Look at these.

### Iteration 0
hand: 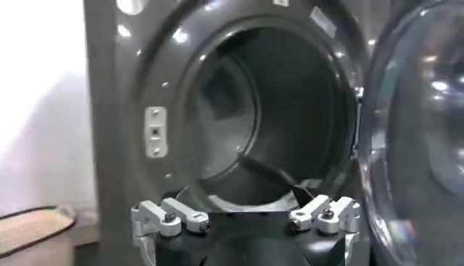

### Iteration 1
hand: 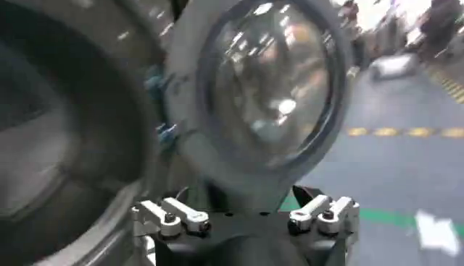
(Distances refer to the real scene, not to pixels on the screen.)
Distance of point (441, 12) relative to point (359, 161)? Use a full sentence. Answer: The vector from point (359, 161) to point (441, 12) has a length of 4.510 m.
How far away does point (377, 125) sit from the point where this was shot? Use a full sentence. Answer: Relative to the camera, point (377, 125) sits at a depth of 1.866 m.
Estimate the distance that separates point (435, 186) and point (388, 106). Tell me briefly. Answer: Point (435, 186) and point (388, 106) sit about 1.515 m from each other.
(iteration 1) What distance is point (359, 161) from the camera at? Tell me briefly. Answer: The distance from the camera to point (359, 161) is 1.370 m.
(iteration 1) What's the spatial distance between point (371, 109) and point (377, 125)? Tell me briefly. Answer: From point (371, 109) to point (377, 125) it is 0.569 m.
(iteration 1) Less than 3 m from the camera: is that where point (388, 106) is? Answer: yes
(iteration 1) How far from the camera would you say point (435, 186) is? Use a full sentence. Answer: The distance between the camera and point (435, 186) comes out to 1.026 m.
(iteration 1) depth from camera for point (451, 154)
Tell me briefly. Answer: The distance from the camera to point (451, 154) is 1.269 m.
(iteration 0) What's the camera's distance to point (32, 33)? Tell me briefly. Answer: Point (32, 33) appears at a camera distance of 0.979 m.
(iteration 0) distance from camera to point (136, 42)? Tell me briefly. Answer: In camera coordinates, point (136, 42) has a depth of 0.355 m.
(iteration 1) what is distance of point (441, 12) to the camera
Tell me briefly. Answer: Point (441, 12) appears at a camera distance of 4.067 m.
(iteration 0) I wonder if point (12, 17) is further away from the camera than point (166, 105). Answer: yes
